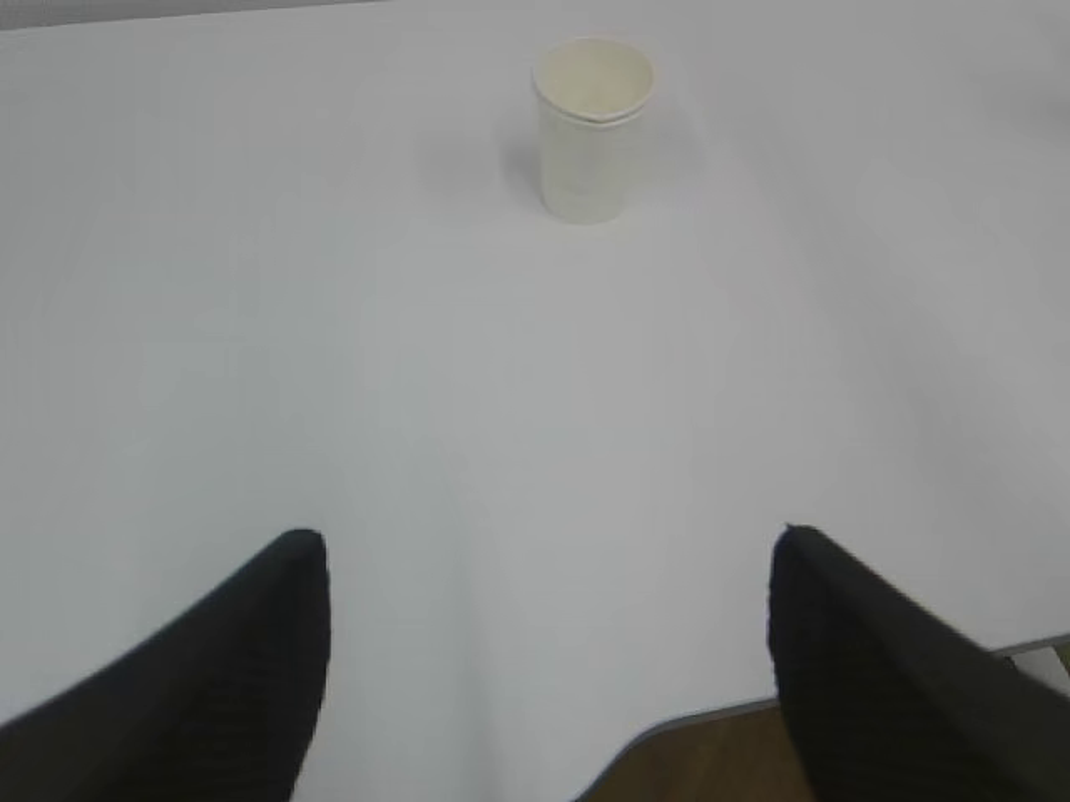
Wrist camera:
How long is the paper cup, as best you can tell? [m] Leave out the unit. 0.104
Before I do anything, I need to know how wide the paper cup is. [m] Leave out the unit. 0.056
